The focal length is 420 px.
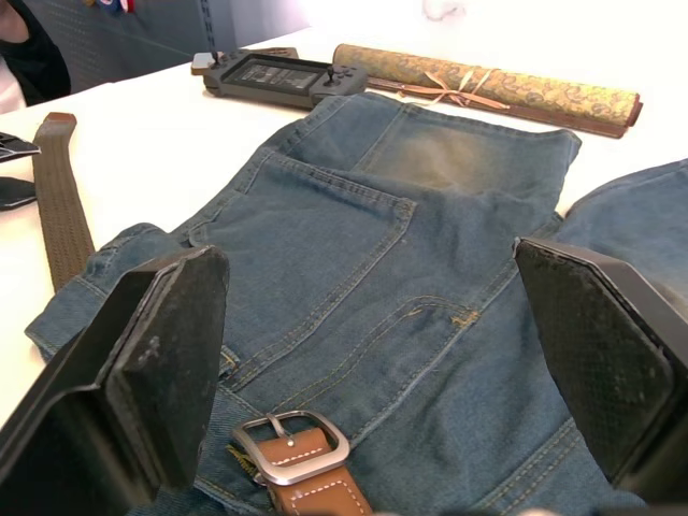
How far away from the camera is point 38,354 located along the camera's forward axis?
0.820ft

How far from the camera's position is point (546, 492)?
17.4 centimetres

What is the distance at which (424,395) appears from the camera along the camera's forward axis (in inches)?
8.39

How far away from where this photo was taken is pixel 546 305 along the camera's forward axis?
8.8cm

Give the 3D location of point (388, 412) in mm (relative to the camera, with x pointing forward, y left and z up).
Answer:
(204, -22, -79)

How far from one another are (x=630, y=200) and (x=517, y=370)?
0.22 metres

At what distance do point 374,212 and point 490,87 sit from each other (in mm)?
280

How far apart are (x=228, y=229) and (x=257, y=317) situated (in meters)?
0.10

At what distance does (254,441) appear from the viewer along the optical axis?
0.17 m

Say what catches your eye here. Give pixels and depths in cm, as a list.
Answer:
- silver buckle (290, 446): 16.5 cm

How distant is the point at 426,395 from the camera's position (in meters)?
0.21

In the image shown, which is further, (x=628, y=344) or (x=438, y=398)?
(x=438, y=398)

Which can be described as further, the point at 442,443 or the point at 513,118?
the point at 513,118

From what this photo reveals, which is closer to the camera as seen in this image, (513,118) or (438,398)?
(438,398)

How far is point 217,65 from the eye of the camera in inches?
20.99

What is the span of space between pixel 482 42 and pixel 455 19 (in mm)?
68

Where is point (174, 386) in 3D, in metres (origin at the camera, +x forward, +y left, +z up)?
(0.066, 0.027, -0.022)

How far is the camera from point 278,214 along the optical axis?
34.0 centimetres
